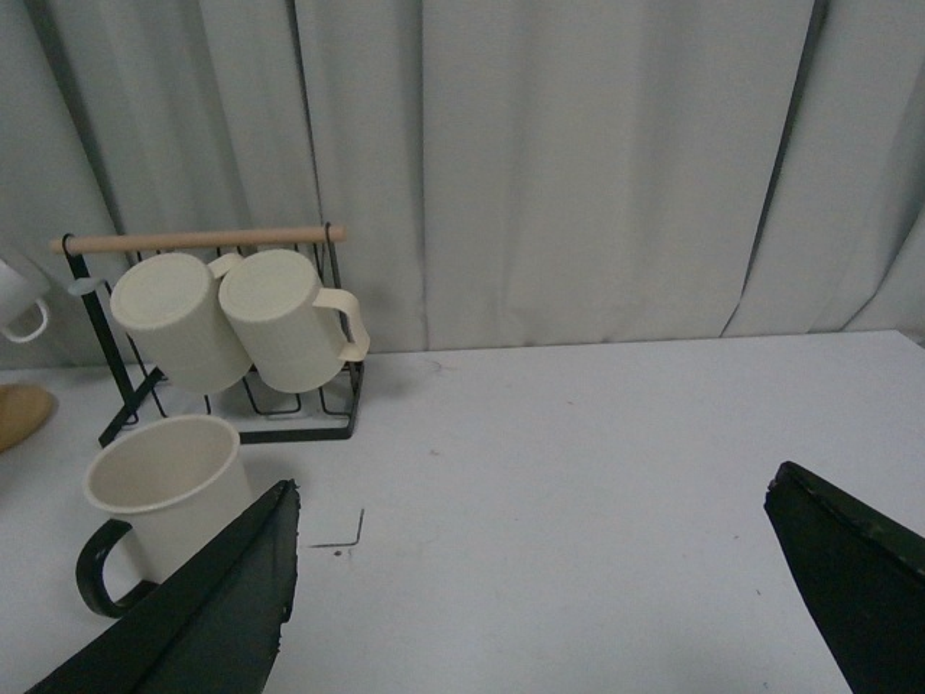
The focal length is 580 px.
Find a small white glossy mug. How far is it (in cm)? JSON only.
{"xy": [165, 300], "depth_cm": 42.2}
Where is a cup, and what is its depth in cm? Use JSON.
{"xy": [168, 483], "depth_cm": 41.8}
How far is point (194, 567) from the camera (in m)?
0.076
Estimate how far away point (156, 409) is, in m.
0.563
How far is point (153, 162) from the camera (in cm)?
48.2
